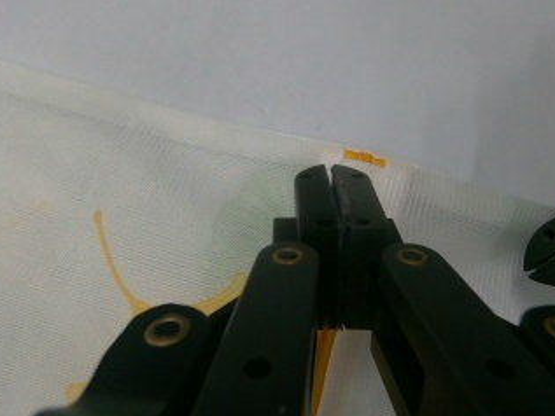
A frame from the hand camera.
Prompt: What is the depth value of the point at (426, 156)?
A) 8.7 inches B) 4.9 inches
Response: B)

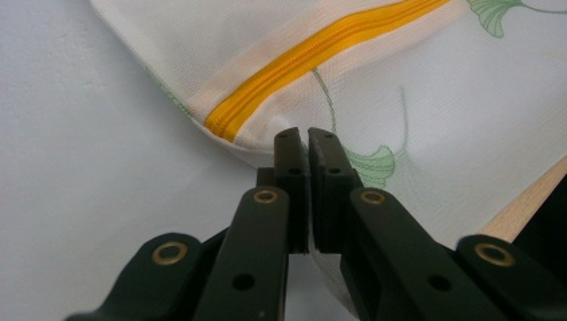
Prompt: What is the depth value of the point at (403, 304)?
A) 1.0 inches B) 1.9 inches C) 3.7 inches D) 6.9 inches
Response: B)

